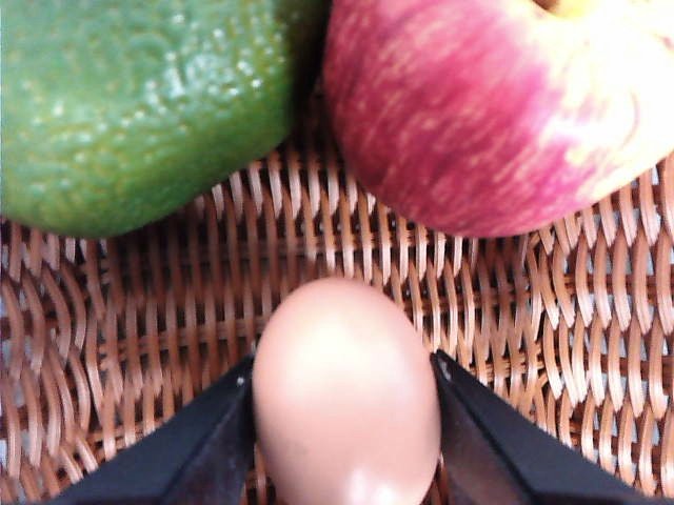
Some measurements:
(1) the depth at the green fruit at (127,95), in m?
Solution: I'd estimate 0.078 meters.
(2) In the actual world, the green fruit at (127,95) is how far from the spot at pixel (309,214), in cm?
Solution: Roughly 6.2 centimeters in a straight line.
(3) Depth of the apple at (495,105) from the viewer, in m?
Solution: Looks like 0.069 meters.
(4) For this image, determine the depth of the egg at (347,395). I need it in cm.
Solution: Estimated at 9.2 centimeters.
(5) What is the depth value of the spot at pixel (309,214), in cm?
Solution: I'd estimate 13.3 centimeters.
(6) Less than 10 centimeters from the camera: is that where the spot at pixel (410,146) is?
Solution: yes
